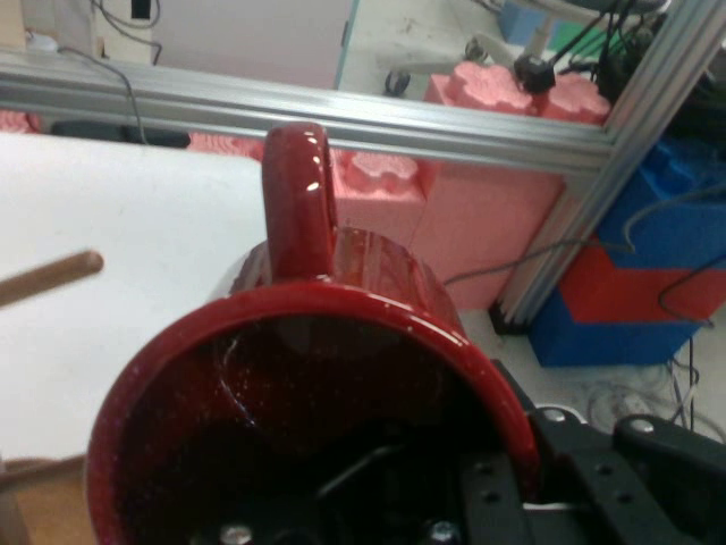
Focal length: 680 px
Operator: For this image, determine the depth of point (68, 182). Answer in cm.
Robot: Somewhere near 67.3 cm.
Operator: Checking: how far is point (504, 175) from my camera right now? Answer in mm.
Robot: 1188 mm, roughly.
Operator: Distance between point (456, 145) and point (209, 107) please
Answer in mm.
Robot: 369 mm
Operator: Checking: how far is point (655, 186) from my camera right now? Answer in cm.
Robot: Somewhere near 112.9 cm.
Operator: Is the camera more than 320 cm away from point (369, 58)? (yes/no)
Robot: no
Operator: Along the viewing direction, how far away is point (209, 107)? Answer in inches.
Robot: Point (209, 107) sits about 36.5 in away.
